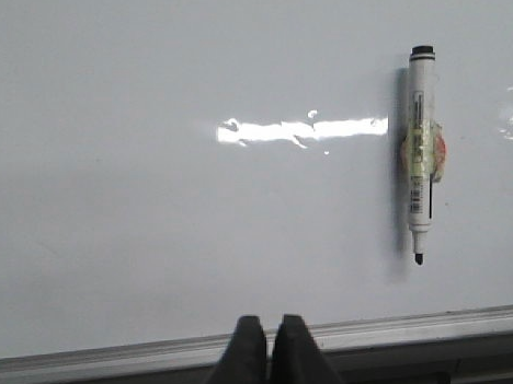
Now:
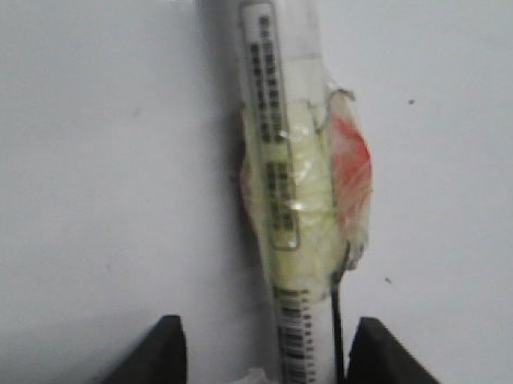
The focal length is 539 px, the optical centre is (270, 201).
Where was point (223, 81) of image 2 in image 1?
[400, 116]
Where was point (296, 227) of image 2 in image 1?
[421, 154]
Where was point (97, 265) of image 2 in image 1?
[349, 166]
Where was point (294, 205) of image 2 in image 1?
[421, 147]
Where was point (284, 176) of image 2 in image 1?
[420, 139]
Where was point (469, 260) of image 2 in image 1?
[480, 205]
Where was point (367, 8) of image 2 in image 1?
[450, 102]
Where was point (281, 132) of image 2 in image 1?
[420, 125]
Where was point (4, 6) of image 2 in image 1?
[347, 84]
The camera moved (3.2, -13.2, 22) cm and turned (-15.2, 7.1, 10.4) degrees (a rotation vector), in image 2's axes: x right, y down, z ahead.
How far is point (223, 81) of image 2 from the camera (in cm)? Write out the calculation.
Match in image 1: (400, 116)
Lens distortion: small
With the camera's turn undone = (400, 116) rotated by (15.2, -7.1, -10.4) degrees = (307, -55)
Disparity in y = -55 - 81 = -136 px
Pixels from centre = -55 - 201 = -256 px
Depth = (focal length * move down - pixels from centre * move ahead) / disparity = (539 * (-13.2) - (-256) * 22) / (-136) = (-7114.8 - (-5632)) / (-136) = -1482.8 / (-136) = 10.9 cm
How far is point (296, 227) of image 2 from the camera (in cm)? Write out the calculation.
Match in image 1: (421, 154)
Lens distortion: small
With the camera's turn undone = (421, 154) rotated by (15.2, -7.1, -10.4) degrees = (334, -15)
Disparity in y = -15 - 227 = -242 px
Pixels from centre = -15 - 201 = -216 px
Depth = (focal length * move down - pixels from centre * move ahead) / disparity = (539 * (-13.2) - (-216) * 22) / (-242) = (-7114.8 - (-4752)) / (-242) = -2362.8 / (-242) = 9.8 cm
